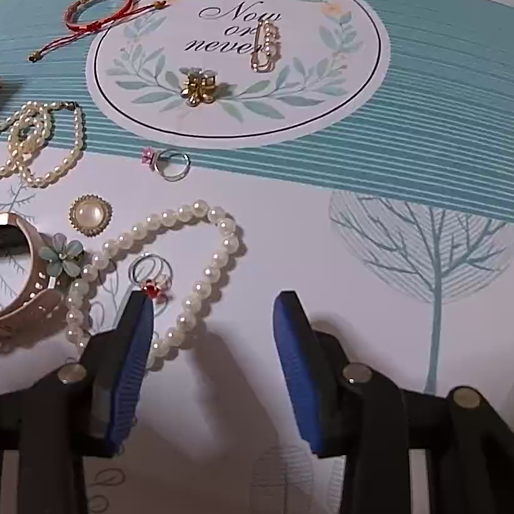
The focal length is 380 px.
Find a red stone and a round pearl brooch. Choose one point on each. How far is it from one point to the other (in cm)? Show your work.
Red stone: at (153, 275), depth ≈ 15.9 cm
Round pearl brooch: at (90, 214), depth ≈ 17.8 cm
Difference in the image plane ≈ 4.2 cm
Depth difference = 17.8 − 15.9 = 1.9 cm
Distance = √(difference in the image plane² + depth difference²) = √(4.2² + 1.9²) = 4.6 cm
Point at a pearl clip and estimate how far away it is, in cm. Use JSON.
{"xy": [266, 45], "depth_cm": 22.1}
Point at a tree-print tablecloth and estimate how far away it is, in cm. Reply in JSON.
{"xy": [460, 303], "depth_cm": 13.1}
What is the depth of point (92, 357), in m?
0.086
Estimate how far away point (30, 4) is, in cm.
31.9
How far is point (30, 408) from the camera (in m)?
0.064
